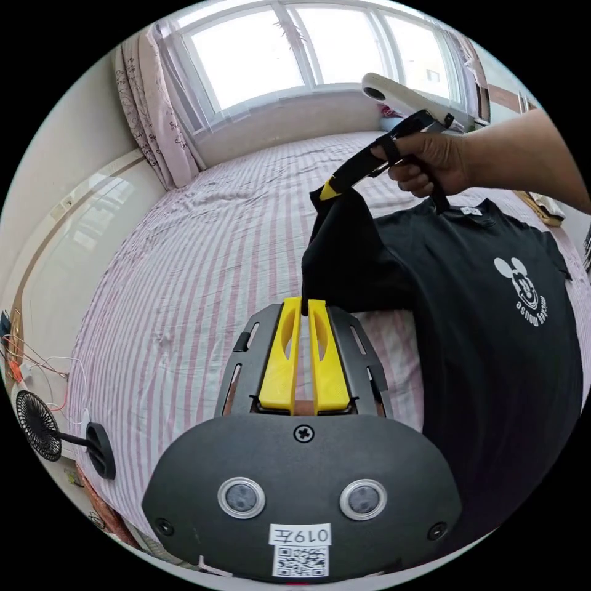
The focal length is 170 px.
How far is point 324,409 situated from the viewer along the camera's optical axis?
2.45 inches

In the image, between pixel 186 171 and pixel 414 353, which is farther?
pixel 186 171

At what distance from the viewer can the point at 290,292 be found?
320 mm

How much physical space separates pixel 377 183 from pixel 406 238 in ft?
0.991

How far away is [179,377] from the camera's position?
274 mm

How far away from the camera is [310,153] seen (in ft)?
2.676

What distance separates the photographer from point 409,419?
0.172m

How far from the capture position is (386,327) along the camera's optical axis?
0.253m

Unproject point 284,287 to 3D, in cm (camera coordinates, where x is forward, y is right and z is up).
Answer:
(33.0, -2.5, 2.5)

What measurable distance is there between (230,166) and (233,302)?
55.61 inches

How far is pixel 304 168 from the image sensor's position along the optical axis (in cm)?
67.1

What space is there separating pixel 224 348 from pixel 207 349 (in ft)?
0.129

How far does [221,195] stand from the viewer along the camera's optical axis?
0.724m

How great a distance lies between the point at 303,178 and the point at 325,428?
0.777 m

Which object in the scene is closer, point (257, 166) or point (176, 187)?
point (257, 166)

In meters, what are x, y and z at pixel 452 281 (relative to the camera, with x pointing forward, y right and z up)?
(0.247, 0.288, 0.036)

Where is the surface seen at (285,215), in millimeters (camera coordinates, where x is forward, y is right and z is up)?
(467, -35, 242)

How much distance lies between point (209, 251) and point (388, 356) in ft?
1.670

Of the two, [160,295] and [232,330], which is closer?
[232,330]

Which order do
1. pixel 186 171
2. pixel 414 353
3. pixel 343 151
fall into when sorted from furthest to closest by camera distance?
1. pixel 186 171
2. pixel 343 151
3. pixel 414 353

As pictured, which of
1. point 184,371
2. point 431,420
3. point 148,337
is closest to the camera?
point 431,420

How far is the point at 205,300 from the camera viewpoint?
0.358 metres

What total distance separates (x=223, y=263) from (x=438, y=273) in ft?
1.577
